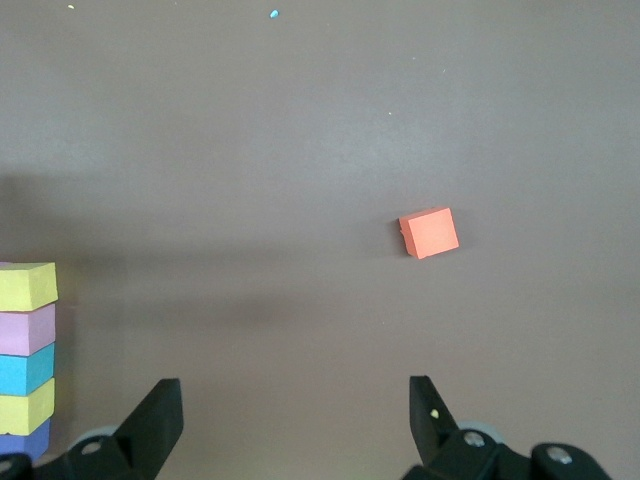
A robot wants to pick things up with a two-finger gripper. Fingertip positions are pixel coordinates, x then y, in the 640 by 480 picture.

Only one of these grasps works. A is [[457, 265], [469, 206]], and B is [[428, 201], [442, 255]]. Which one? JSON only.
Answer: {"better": "B", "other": "misses"}

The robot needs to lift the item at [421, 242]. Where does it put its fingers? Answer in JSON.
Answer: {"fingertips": [[424, 204], [428, 258]]}

